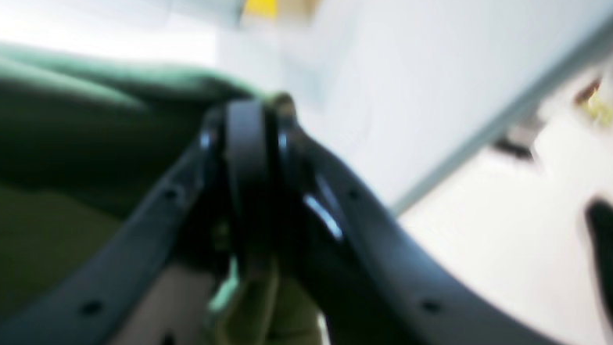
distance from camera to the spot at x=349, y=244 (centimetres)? roughly 7.2 centimetres
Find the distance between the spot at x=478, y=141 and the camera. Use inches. roughly 14.7 inches
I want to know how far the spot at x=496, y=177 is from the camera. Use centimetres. roughly 75.9 centimetres
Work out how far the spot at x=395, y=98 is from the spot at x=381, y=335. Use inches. roughly 17.2 inches
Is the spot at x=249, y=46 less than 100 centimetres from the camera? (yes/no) yes
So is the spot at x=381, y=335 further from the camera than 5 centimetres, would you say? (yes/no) yes
